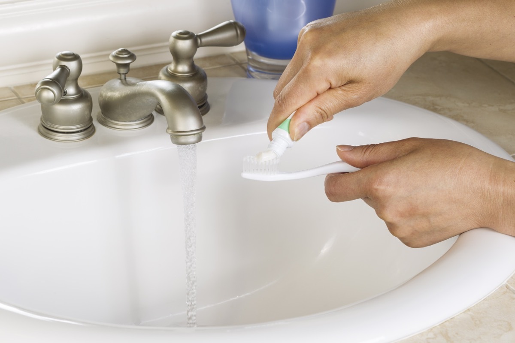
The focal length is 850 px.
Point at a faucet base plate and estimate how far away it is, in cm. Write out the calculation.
Position in the image: (66, 134)
Edge pixels: (37, 131), (94, 133)
Size in pixels = √((94 - 37)² + (133 - 131)²) = 57 px
Actual size ≈ 5.2 cm
Depth = focal length · actual size / size in pixels = 850 · 5.2 / 57 = 77.5 cm
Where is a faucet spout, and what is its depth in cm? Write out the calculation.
Position in the image: (144, 100)
Edge pixels: (102, 88), (204, 126)
Size in pixels = √((204 - 102)² + (126 - 88)²) = 109 px
Actual size ≈ 9.5 cm
Depth = focal length · actual size / size in pixels = 850 · 9.5 / 109 = 74.1 cm
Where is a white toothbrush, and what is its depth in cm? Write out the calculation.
Position in the image: (277, 175)
Edge pixels: (241, 172), (358, 169)
Size in pixels = √((358 - 241)² + (172 - 169)²) = 117 px
Actual size ≈ 9.9 cm
Depth = focal length · actual size / size in pixels = 850 · 9.9 / 117 = 71.9 cm
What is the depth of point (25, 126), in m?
0.789
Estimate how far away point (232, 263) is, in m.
0.869
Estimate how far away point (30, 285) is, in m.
0.746
